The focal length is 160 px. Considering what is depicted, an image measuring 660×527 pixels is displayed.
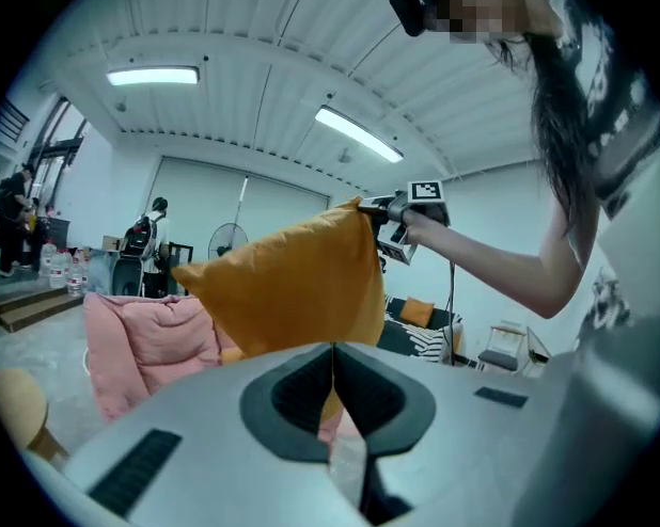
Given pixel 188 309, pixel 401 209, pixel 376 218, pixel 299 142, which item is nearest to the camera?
pixel 401 209

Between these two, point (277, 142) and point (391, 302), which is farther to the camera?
point (391, 302)

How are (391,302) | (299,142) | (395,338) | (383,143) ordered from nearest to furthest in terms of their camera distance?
(383,143) → (395,338) → (299,142) → (391,302)

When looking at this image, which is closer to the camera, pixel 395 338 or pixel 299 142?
pixel 395 338

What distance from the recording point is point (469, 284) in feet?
5.778

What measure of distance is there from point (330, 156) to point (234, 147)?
1707 mm

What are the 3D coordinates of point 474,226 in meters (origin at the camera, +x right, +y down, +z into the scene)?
(2.016, -0.522, 1.770)

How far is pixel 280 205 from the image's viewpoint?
9.607ft

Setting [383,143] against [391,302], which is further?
[391,302]

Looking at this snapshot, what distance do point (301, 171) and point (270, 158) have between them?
626 millimetres

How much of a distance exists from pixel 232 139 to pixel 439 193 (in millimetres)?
3227

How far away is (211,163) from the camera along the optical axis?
225.2 cm

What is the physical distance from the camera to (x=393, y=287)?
287.3cm

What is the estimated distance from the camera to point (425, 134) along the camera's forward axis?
5.136 feet

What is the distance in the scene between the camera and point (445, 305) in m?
2.000

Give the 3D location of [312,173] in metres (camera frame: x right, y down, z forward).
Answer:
(-0.348, -1.793, 2.940)

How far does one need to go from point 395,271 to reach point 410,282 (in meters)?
0.375

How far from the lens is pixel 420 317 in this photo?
2.072 meters

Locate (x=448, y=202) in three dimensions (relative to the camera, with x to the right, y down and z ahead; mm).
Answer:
(1873, -984, 2135)

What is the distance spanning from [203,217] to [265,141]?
164.5 centimetres

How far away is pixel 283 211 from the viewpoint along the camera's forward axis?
2.962 m

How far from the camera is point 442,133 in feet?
4.747

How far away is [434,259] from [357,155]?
2082 mm
